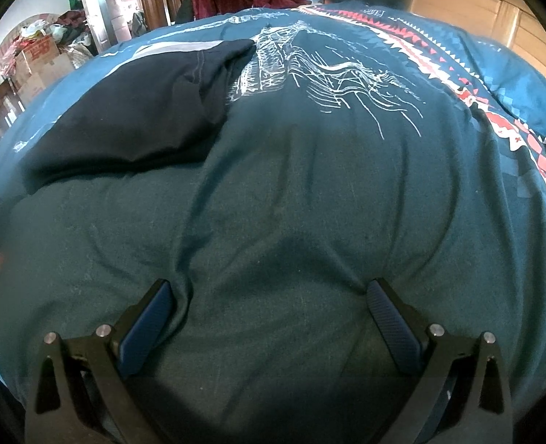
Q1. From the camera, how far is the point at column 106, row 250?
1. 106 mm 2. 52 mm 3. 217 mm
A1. 1

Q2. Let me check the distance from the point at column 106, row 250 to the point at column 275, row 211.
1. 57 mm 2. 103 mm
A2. 2

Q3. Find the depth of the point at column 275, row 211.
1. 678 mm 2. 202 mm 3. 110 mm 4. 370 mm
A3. 3

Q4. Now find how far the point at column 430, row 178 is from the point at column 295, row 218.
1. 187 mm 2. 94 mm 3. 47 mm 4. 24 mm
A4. 2

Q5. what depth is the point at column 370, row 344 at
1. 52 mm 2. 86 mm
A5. 2

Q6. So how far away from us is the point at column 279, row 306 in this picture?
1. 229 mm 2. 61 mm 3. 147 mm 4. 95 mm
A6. 4

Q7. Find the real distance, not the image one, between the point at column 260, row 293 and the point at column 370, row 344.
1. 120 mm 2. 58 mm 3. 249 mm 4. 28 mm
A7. 2

